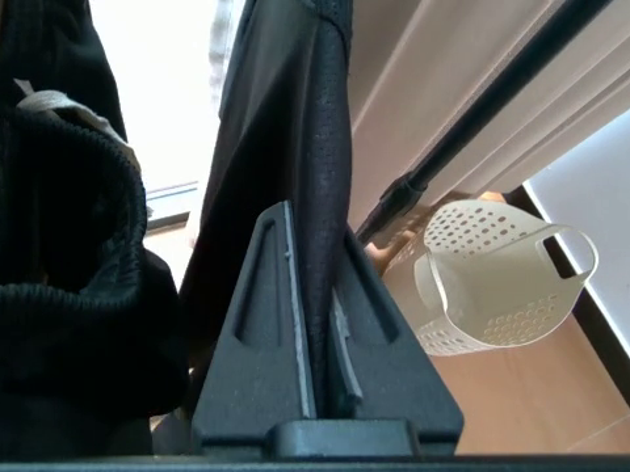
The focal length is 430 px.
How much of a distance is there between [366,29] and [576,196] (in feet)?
3.66

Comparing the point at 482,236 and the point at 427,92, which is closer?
the point at 427,92

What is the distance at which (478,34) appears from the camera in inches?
24.94

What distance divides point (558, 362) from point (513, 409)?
0.24 metres

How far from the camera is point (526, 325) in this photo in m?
1.12

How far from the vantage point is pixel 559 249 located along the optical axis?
1460mm

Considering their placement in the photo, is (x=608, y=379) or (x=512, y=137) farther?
(x=608, y=379)

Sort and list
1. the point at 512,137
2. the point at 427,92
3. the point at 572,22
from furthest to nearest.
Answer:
the point at 512,137 > the point at 427,92 > the point at 572,22

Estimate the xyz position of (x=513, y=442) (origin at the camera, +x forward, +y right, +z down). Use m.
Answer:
(1.256, 0.551, 0.578)

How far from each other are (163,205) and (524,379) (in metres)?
1.19

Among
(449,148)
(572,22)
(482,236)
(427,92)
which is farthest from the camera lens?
(482,236)

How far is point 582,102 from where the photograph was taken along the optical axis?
0.88 metres

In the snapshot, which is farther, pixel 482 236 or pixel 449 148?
pixel 482 236

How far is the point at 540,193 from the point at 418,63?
3.279ft

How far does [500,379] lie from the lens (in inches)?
52.51

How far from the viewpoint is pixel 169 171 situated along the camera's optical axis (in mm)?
1115

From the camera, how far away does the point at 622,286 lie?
52.49 inches

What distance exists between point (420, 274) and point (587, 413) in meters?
0.77

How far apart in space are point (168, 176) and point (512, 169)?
1.00 meters

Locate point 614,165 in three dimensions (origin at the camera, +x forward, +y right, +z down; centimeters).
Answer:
(126.6, 81.9, -19.4)

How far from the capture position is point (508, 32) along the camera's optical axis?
633 millimetres

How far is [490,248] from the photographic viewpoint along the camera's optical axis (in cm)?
131.7

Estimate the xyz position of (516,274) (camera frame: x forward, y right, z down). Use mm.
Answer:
(1264, 559, 108)
